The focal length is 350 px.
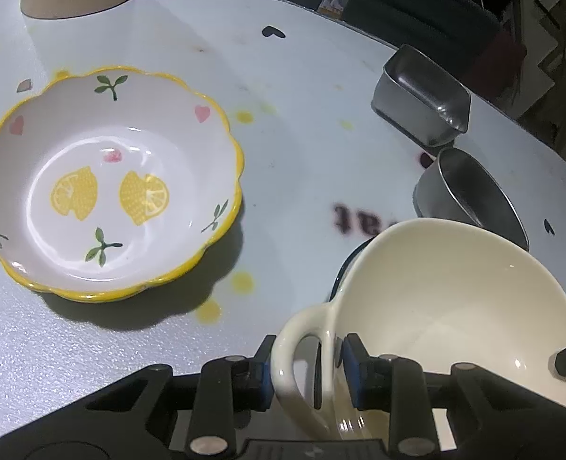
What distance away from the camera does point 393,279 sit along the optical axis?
0.184m

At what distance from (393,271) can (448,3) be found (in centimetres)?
81.4

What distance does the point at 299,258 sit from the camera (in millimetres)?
223

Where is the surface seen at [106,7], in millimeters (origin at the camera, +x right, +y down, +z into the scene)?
(-193, -242, 288)

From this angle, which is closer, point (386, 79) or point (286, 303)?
point (286, 303)

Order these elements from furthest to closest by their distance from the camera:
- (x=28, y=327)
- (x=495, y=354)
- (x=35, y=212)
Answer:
(x=495, y=354)
(x=35, y=212)
(x=28, y=327)

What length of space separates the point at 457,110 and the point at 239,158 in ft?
1.043

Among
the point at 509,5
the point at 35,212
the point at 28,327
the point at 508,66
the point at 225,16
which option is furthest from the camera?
the point at 508,66

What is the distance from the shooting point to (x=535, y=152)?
511 mm

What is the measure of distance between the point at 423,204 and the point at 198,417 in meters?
0.255

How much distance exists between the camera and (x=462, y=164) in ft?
0.943

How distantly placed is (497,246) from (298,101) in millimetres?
208

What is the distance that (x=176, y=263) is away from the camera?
157 mm

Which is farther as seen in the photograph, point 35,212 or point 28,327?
point 35,212

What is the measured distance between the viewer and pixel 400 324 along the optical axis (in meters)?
0.186

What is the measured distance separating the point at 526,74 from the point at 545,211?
2071 millimetres

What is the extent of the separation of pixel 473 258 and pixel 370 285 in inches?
2.88

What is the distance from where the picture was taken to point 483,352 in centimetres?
18.6

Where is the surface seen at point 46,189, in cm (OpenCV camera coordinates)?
(-13.9, -2.7, 17.2)

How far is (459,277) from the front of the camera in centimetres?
19.3

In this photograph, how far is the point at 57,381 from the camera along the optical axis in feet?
0.449

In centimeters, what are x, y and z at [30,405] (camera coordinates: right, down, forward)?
(-12.8, 8.1, 12.5)

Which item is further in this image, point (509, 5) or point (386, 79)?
point (509, 5)
